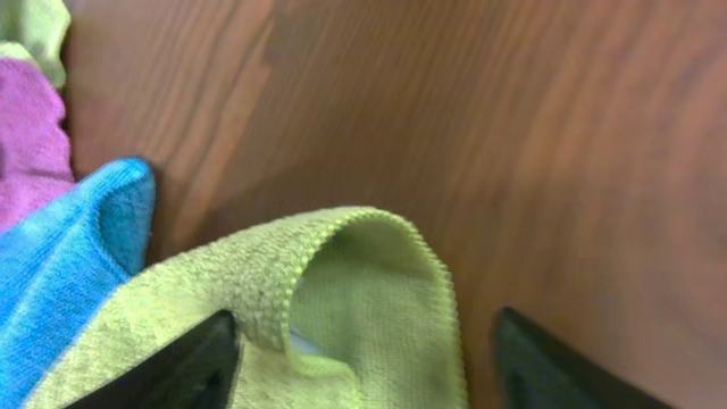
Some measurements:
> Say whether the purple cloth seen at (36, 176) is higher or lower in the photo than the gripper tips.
higher
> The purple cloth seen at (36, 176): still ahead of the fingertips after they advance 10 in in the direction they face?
no
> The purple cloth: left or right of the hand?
left
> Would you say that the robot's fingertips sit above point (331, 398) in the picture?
yes
